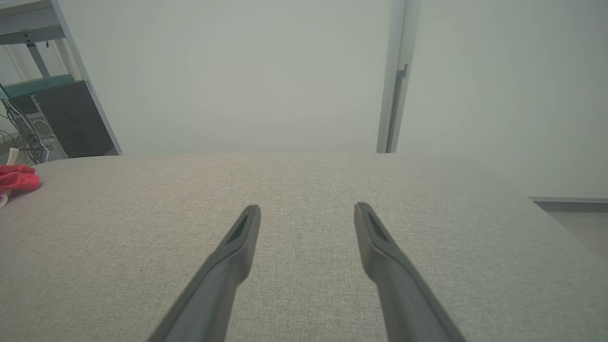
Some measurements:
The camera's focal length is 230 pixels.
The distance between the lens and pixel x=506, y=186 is 36.0 cm.
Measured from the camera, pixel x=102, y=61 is 72.4 cm away.
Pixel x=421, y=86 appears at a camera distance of 66.7 cm.
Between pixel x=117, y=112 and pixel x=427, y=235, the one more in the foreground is pixel x=427, y=235.
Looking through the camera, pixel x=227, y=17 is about 62.8 cm away.
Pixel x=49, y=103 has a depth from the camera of 123.5 cm.
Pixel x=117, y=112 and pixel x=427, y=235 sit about 102.8 cm from each other.
